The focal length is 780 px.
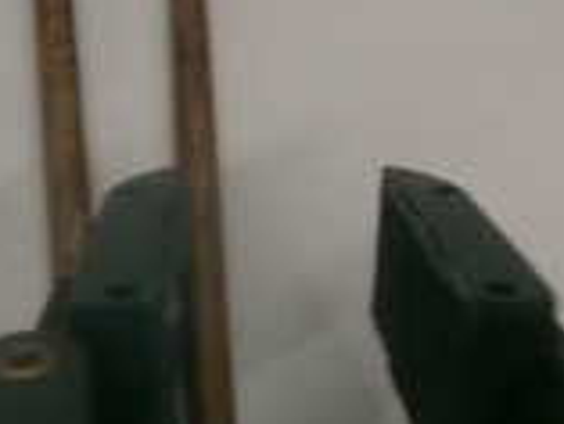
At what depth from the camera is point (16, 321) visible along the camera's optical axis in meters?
0.104

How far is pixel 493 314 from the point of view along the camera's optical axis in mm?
73

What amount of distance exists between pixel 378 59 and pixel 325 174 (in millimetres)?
26

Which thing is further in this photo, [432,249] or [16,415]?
[432,249]

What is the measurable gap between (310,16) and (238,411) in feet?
0.225

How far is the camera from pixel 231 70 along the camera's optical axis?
12.8cm

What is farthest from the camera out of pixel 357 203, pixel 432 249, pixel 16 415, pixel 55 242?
pixel 357 203

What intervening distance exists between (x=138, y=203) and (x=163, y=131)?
35mm

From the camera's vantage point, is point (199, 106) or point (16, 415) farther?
point (199, 106)

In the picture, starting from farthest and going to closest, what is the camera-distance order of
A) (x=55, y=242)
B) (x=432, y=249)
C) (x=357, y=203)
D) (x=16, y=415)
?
(x=357, y=203)
(x=55, y=242)
(x=432, y=249)
(x=16, y=415)

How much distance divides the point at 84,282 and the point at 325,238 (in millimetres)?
58

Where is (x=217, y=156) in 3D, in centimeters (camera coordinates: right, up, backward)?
(-1.0, 0.9, -12.2)

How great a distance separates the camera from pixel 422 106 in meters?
0.139

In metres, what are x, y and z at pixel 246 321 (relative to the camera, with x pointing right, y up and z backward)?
(-0.006, -0.016, -0.115)

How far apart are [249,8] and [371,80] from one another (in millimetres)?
25

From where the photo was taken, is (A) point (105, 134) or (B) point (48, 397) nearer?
(B) point (48, 397)

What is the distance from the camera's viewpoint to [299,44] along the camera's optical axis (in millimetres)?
134

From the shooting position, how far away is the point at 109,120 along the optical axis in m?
0.118

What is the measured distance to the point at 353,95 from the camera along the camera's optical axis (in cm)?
13.5

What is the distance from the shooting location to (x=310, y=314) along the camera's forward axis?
0.391ft

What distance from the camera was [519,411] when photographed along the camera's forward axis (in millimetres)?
76

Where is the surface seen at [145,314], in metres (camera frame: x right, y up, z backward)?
(-0.012, -0.009, -0.070)
